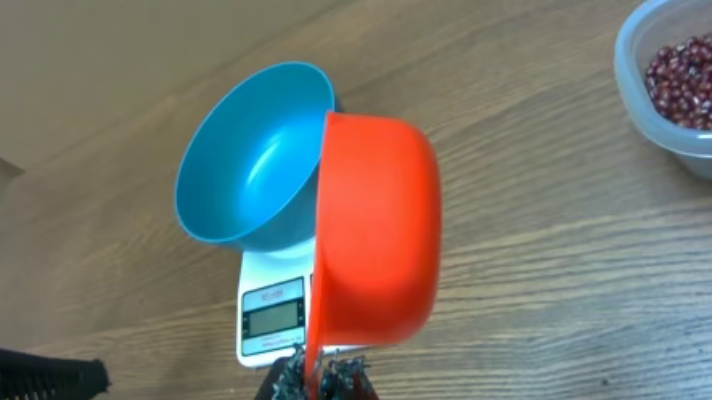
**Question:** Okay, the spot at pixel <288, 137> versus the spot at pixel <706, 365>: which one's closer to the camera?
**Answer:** the spot at pixel <706, 365>

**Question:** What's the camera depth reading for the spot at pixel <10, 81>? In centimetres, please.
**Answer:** 76.7cm

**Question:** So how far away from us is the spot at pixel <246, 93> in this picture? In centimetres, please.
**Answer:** 46.5cm

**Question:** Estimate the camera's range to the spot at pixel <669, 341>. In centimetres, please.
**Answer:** 29.3cm

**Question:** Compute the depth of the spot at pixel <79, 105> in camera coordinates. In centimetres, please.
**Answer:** 80.5cm

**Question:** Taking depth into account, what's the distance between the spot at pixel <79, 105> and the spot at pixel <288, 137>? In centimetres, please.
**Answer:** 50.3cm

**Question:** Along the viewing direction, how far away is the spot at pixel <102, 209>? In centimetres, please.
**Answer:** 72.2cm

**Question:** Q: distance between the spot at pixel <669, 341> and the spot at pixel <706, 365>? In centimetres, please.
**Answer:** 1.9cm

